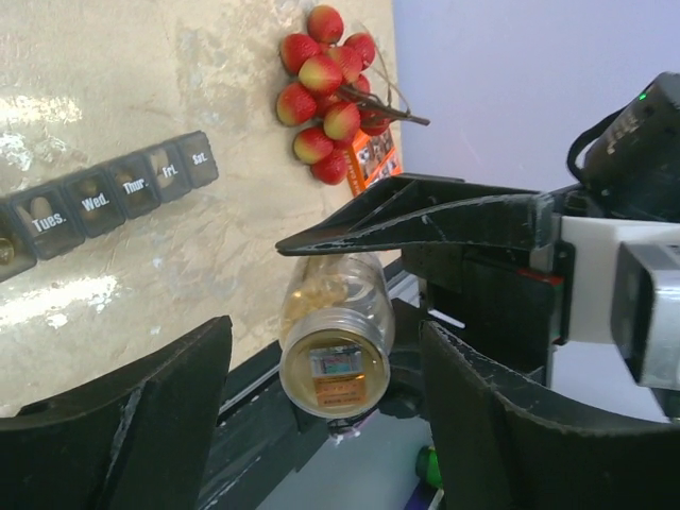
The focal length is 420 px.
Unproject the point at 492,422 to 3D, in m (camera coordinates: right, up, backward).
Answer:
(0.027, -0.030, -0.076)

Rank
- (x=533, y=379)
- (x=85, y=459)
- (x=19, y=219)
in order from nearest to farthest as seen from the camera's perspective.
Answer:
(x=85, y=459)
(x=533, y=379)
(x=19, y=219)

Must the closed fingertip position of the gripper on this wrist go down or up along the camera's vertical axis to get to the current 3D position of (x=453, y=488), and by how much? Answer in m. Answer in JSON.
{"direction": "down", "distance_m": 0.033}

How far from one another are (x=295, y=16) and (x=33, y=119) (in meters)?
0.284

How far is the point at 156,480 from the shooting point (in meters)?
0.087

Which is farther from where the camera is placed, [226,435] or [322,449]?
[322,449]

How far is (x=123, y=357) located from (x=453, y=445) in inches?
10.84

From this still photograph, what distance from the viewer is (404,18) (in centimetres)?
64.6

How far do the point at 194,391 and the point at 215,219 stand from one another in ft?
0.888

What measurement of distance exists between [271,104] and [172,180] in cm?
15.3

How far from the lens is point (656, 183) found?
19.9cm

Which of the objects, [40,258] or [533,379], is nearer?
[533,379]

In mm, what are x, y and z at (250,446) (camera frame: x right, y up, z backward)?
(-96, -187, -409)

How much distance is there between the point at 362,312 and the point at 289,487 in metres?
0.389

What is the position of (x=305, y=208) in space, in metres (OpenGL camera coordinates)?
(-0.046, 0.056, -0.465)

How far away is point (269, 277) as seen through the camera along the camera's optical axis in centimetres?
42.4

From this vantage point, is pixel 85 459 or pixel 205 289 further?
pixel 205 289

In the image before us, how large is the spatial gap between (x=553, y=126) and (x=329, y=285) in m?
0.553

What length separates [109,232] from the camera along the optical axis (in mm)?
265

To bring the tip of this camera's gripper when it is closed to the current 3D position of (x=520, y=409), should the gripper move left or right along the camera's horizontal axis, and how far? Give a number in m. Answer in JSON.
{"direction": "right", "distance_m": 0.038}

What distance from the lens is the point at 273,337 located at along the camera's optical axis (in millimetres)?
436

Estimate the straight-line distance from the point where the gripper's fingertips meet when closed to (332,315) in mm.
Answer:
5

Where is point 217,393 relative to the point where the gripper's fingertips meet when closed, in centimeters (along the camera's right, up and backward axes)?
(-3.3, -1.8, 1.9)

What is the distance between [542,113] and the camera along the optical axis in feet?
1.933

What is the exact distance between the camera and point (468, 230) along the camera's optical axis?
0.580 ft

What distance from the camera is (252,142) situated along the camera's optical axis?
390 millimetres

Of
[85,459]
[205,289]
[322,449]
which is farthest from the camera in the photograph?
[322,449]
